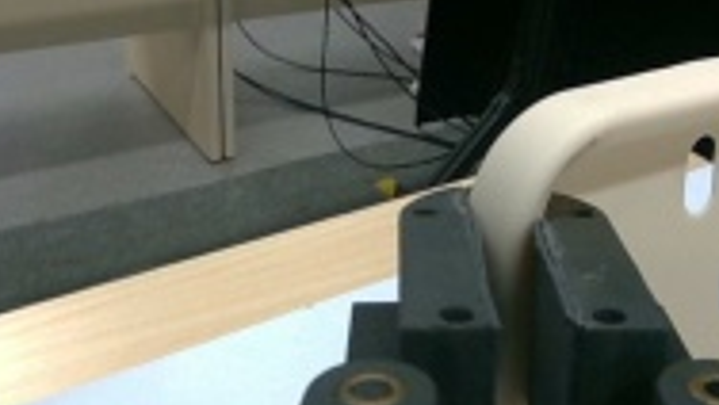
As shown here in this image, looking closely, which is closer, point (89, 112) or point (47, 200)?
point (47, 200)

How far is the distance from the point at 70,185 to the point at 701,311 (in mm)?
1802

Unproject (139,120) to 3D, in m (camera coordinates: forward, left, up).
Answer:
(2.102, 0.537, 0.203)

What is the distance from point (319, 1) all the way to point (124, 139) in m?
0.58

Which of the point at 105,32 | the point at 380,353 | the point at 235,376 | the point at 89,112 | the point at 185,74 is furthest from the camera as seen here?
the point at 89,112

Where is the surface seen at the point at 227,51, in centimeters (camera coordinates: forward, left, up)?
(179.4, 27.5, 32.1)

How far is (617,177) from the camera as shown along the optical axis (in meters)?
0.14

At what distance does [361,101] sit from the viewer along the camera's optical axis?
7.221 ft

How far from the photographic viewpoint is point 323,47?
2.26 m

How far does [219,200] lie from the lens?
1.81 meters

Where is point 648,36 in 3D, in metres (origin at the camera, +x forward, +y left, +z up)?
(1.392, -0.498, 0.287)

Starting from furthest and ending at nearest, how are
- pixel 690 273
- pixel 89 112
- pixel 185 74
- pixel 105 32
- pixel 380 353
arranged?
pixel 89 112 → pixel 185 74 → pixel 105 32 → pixel 690 273 → pixel 380 353

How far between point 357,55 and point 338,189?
614mm

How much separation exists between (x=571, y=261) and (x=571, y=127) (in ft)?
0.08

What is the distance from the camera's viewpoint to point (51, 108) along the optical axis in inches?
83.83

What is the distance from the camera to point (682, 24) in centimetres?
132.4

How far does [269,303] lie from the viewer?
0.50 metres

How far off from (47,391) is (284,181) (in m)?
1.46

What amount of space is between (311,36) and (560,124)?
7.933 feet

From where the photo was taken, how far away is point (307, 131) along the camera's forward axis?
2.08 meters

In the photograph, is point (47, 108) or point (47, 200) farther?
point (47, 108)

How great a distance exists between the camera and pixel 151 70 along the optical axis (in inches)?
84.58

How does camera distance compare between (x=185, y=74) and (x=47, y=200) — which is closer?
(x=47, y=200)
